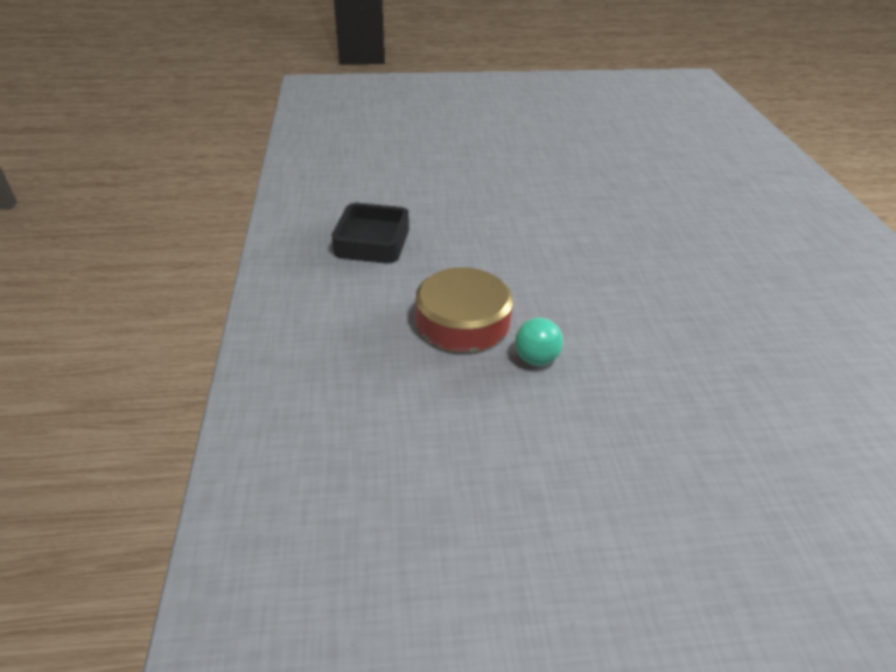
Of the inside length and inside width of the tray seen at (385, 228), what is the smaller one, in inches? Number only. 2.2
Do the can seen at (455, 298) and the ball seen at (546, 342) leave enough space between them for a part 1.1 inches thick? No
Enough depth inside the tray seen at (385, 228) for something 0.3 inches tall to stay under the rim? Yes
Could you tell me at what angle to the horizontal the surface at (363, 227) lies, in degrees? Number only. 0
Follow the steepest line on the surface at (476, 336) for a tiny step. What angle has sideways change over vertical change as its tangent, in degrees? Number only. 0
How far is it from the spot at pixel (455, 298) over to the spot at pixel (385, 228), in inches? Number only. 6.8
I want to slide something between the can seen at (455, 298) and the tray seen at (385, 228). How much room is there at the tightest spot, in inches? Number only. 2.9
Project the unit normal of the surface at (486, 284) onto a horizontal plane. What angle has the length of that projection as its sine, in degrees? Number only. 0
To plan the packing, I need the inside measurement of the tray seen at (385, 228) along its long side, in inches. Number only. 2.5
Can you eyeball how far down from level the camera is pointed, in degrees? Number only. 41
